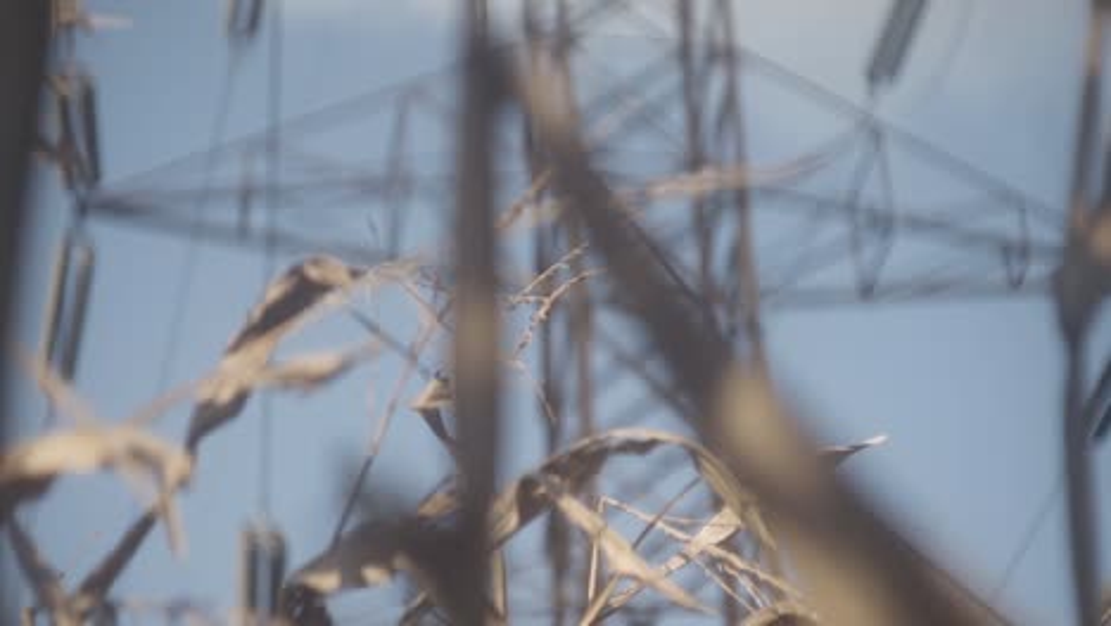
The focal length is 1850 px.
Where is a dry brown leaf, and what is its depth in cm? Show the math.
Location: (264, 340)
Opposite edges: (186, 446), (331, 257)
Size in pixels = √((331 − 186)² + (446 − 257)²) = 238 px
Physical size ≈ 22.0 cm
Distance = focal length × physical size / size in pixels = 1850 × 22.0 / 238 = 171.0 cm
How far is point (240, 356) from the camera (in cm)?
166.0
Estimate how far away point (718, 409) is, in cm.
97.1
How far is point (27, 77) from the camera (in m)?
1.02
